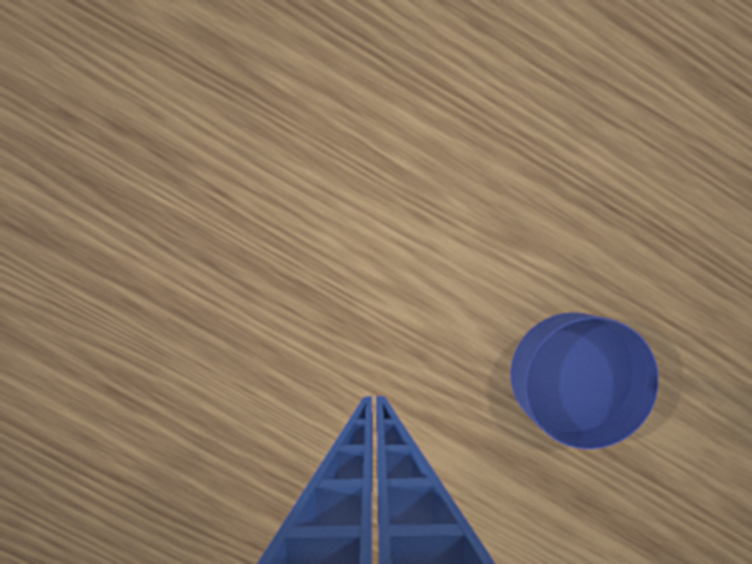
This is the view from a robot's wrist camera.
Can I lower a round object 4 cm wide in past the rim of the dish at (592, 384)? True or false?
true
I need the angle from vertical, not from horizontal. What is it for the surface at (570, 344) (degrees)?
90
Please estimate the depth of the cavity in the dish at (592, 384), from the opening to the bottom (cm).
2
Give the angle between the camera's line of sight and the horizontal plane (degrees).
87
